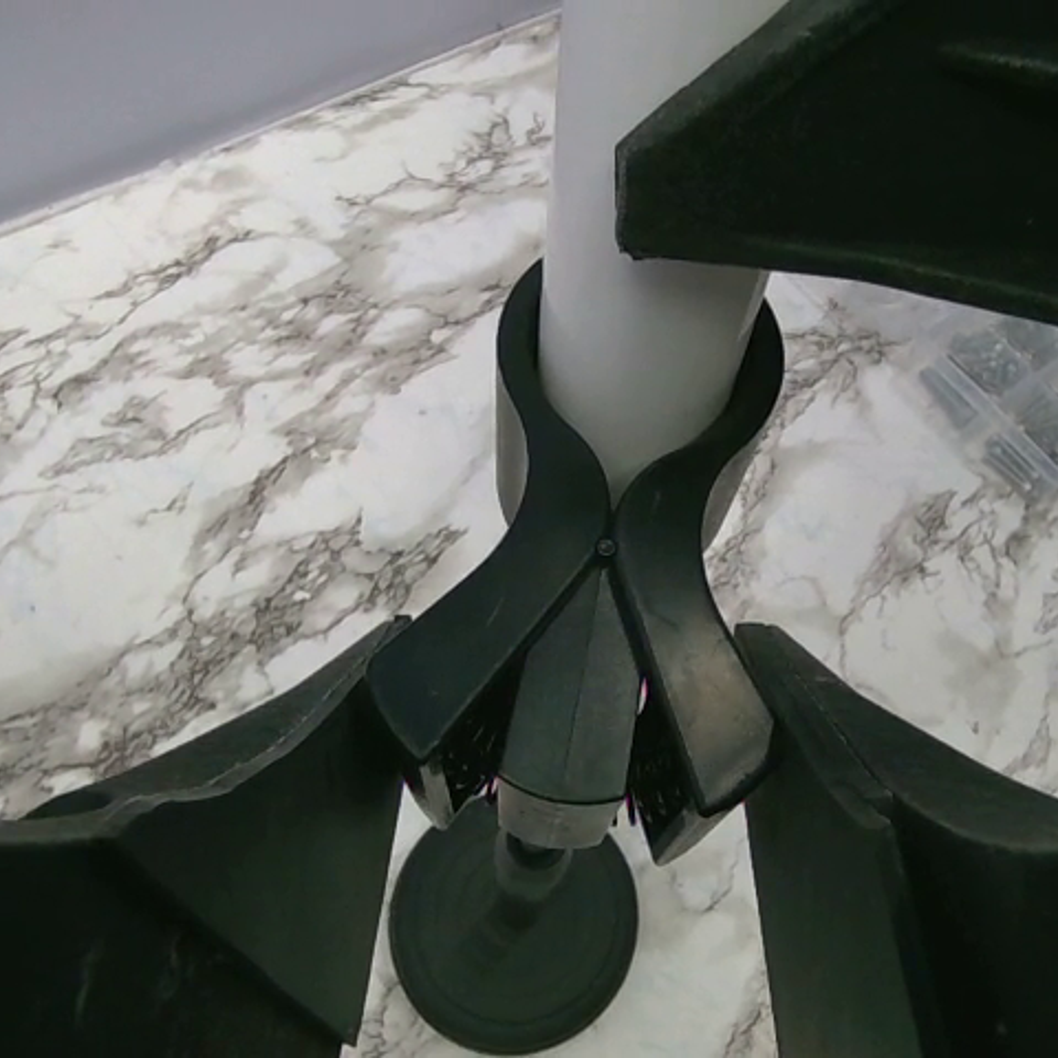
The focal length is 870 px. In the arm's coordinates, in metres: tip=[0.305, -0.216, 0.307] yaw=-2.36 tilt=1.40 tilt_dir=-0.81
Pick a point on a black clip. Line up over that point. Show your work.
Black clip: pixel (613, 552)
Spot straight below the gripper: (586, 648)
Offset right in the picture ≈ -0.001 m
Offset up in the picture ≈ -0.001 m
Picture right, in the arm's axes = (cos(yaw), sin(yaw)) = (cos(-2.36), sin(-2.36)) = (-0.710, -0.704)
Picture up, in the arm's axes = (-sin(yaw), cos(yaw)) = (0.704, -0.710)
Move = offset right × picture right + offset up × picture up = -0.001 × (-0.710, -0.704) + (-0.001) × (0.704, -0.710) = (0.000, 0.001) m
Goal = tip + move = (0.305, -0.216) + (0.000, 0.001) = (0.305, -0.215) m
Distance to move = √(0.000² + 0.001²) = 0.001 m
Lined up to begin with (within 0.02 m)? 0.001 < 0.02, so yes
